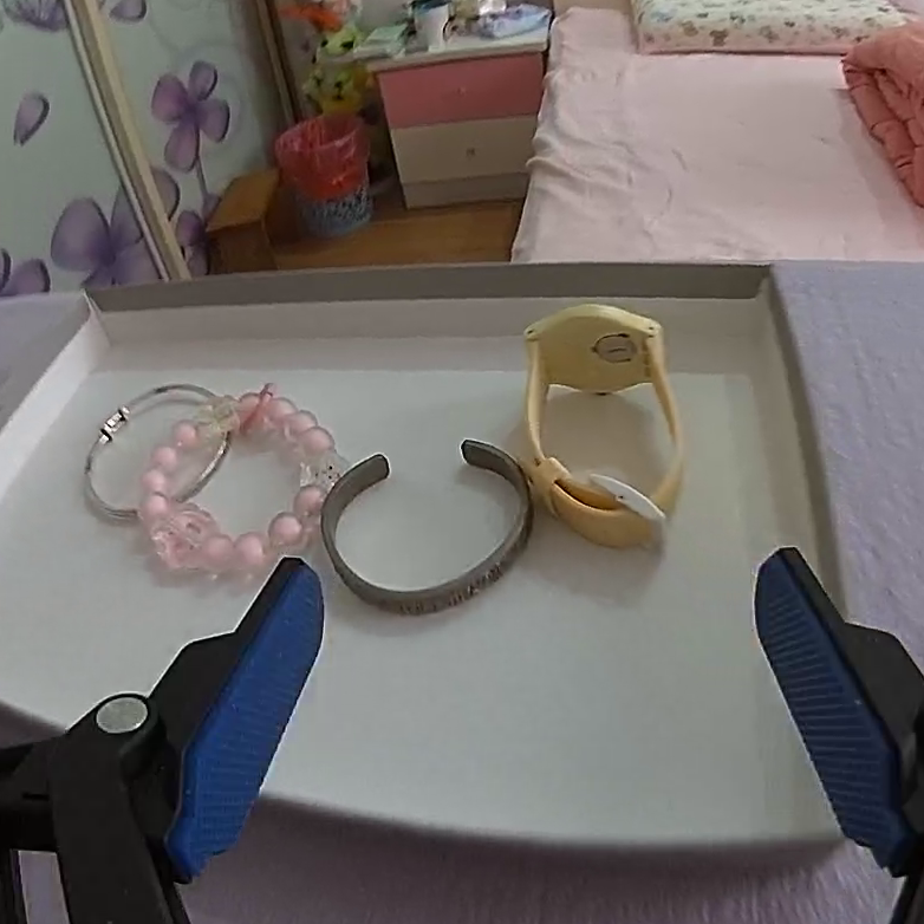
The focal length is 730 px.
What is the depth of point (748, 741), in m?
0.16
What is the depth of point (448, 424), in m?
0.26
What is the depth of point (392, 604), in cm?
20.3
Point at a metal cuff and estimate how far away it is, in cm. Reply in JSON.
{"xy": [408, 602], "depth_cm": 20.3}
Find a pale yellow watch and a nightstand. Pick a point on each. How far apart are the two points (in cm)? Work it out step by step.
Pale yellow watch: at (585, 346), depth ≈ 24.6 cm
Nightstand: at (460, 106), depth ≈ 180.8 cm
Gap in the image plane ≈ 72.6 cm
Depth gap = 180.8 - 24.6 = 156.2 cm
Distance = sqrt(gap in the image plane^2 + depth gap^2) = sqrt(72.6^2 + 156.2^2) = 172.2 cm
